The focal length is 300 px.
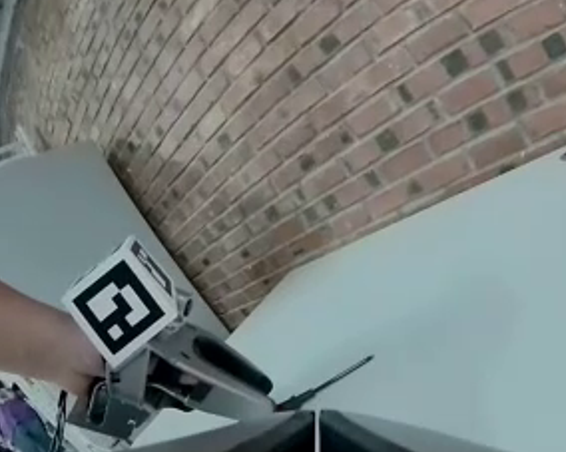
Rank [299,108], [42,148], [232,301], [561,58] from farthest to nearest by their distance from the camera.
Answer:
[42,148], [232,301], [299,108], [561,58]

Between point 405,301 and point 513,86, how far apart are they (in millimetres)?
458

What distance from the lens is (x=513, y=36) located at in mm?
415

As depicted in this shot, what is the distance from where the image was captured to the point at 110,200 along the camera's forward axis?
0.961 m

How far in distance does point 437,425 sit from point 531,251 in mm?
219

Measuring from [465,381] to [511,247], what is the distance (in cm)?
19.3

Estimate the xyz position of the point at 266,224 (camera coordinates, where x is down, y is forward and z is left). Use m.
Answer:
(-0.006, 0.855, 0.048)

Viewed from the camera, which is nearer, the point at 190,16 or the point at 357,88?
the point at 357,88

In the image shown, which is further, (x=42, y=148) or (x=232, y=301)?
(x=42, y=148)

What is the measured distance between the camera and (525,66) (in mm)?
423

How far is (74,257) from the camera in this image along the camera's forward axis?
0.799m

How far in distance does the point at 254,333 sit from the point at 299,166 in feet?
1.328

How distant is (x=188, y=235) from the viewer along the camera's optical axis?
1.043m

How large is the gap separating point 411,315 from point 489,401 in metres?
0.156

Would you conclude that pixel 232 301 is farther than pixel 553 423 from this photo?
Yes

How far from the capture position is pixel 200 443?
76 millimetres

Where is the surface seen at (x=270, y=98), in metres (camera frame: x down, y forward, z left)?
(-0.303, 0.703, 0.034)

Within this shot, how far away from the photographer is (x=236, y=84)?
0.730m

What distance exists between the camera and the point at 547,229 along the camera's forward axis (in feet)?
0.893

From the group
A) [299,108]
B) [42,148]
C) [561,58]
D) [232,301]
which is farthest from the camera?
[42,148]

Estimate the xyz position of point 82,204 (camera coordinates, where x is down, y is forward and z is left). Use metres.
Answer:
(-0.081, 0.886, 0.635)

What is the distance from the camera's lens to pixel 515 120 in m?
0.465

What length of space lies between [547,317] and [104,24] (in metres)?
1.296
